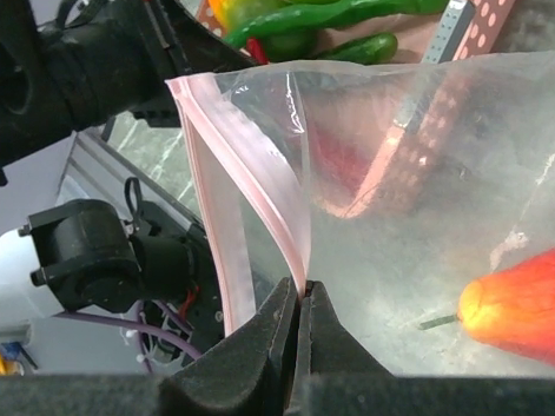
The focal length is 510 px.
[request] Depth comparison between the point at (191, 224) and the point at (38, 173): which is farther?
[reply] the point at (38, 173)
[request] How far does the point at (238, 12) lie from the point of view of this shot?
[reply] approx. 17.5 in
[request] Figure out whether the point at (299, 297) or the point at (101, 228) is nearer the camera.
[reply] the point at (299, 297)
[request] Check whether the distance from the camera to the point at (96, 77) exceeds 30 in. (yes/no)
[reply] no
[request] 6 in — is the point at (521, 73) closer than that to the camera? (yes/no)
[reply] no
